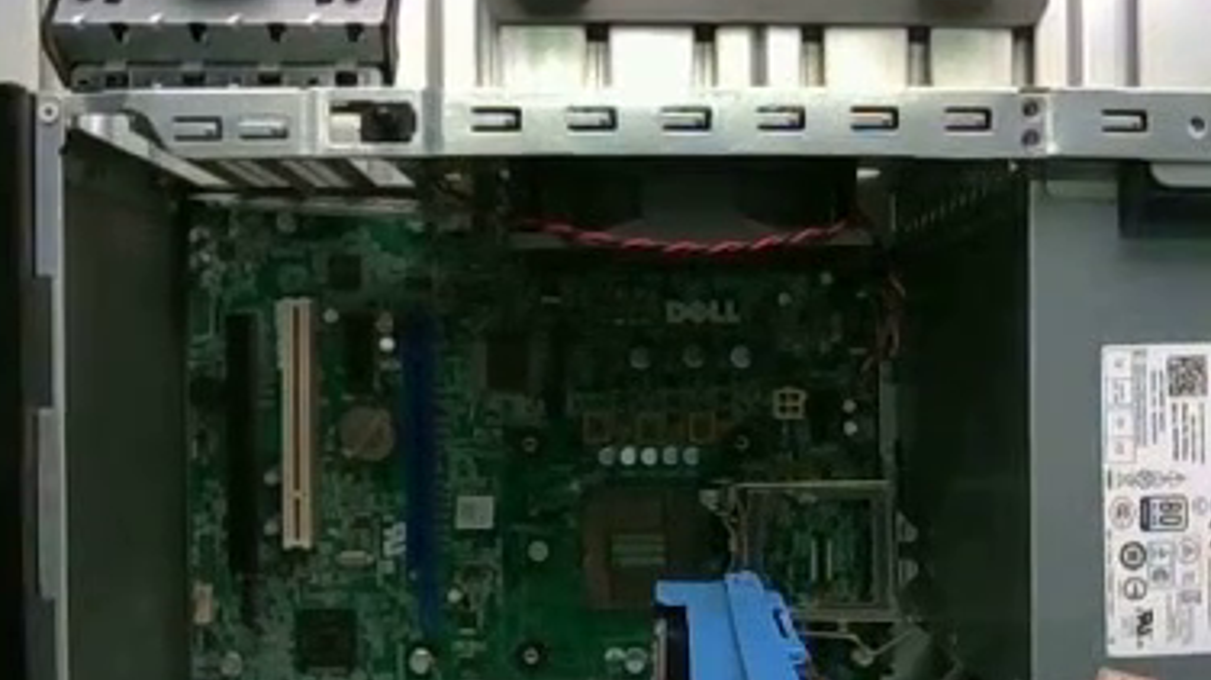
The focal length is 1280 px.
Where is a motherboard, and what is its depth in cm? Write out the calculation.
Pixel: (465, 433)
Opposite edges: (191, 546), (896, 546)
Apparent size = 896 - 191 = 705 px
Real size ~ 24.5 cm
Depth = focal length * real size / apparent size = 1280 * 24.5 / 705 = 44.5 cm
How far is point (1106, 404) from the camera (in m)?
0.316
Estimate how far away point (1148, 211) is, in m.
0.312
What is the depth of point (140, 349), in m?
0.396
